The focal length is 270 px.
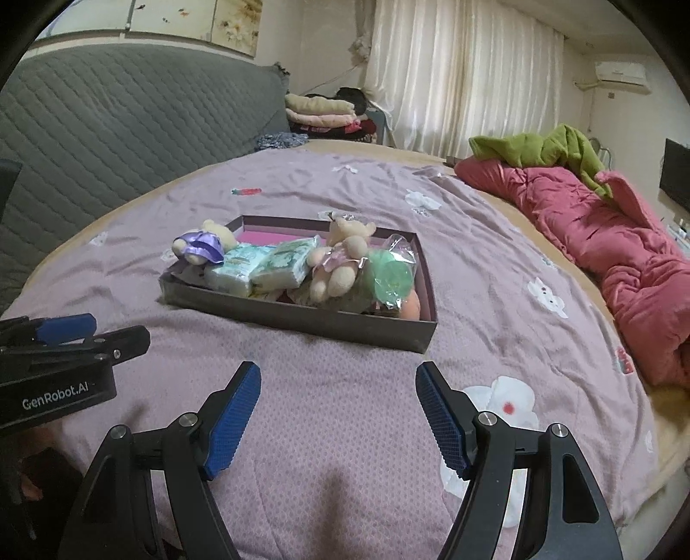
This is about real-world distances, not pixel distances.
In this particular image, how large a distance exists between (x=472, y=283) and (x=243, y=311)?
0.304 m

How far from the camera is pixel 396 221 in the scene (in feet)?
1.602

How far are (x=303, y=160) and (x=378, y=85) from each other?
210.8cm

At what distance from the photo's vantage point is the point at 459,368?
226 millimetres

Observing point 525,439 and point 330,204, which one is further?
point 330,204

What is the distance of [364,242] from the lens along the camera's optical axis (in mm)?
240

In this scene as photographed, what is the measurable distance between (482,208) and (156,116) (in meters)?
1.039

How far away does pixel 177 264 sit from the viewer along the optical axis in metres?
0.287

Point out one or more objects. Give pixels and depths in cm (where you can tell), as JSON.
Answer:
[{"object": "purple dress", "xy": [203, 248], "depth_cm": 24.3}, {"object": "green cloth", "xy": [539, 149], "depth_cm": 71.2}, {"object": "red quilt", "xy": [604, 241]}, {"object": "shallow dark box", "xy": [302, 321], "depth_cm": 24.3}, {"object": "grey padded headboard", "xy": [121, 112]}, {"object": "pink dress", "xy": [339, 260], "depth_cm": 23.1}]

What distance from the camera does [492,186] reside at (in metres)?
0.867

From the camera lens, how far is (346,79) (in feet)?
6.875

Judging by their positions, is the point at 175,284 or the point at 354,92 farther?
the point at 354,92

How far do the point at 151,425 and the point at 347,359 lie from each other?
18.4 cm

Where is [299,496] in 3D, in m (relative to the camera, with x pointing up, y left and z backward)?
(-0.131, 0.027, -0.135)

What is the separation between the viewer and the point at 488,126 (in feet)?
6.824

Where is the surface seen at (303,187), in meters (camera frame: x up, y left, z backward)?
(0.268, 0.092, -0.619)

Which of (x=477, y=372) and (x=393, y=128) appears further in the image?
(x=393, y=128)

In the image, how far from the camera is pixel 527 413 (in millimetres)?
184
